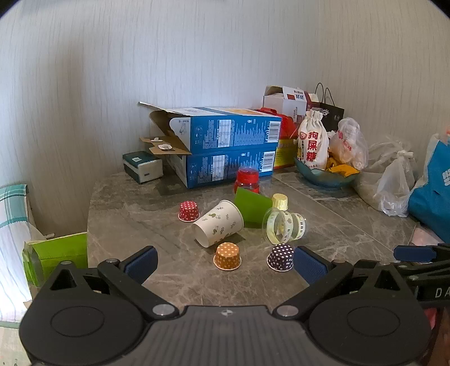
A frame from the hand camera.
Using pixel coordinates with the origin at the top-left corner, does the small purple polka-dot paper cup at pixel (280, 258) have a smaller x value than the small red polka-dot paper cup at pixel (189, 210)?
No.
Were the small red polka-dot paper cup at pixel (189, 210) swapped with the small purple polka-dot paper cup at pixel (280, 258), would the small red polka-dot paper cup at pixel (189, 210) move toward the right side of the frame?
Yes.
